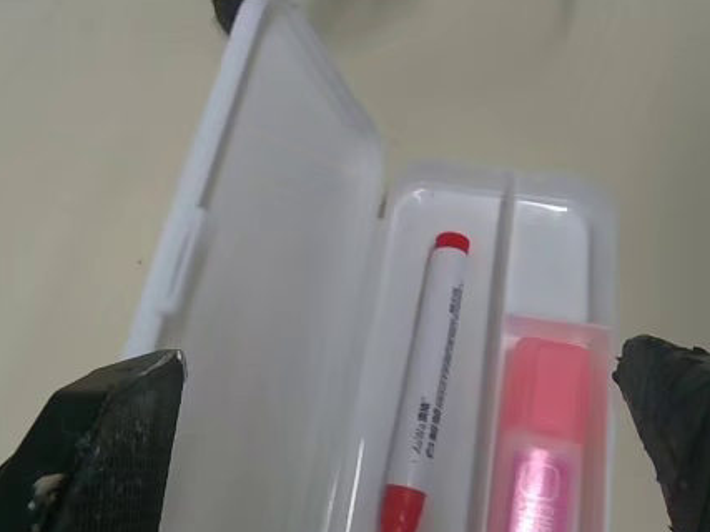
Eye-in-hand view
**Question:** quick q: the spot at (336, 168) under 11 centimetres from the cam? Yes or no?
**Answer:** No

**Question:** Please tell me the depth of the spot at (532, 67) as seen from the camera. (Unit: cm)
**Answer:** 29.0 centimetres or so.

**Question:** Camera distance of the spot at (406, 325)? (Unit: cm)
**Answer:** 23.1 centimetres from the camera.

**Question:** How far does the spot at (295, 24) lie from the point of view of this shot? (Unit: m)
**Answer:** About 0.181 metres.

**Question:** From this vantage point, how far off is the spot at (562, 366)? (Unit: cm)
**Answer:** The spot at (562, 366) sits about 21.3 centimetres away.

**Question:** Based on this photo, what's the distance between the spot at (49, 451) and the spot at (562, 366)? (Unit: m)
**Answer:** I'd say 0.178 metres.

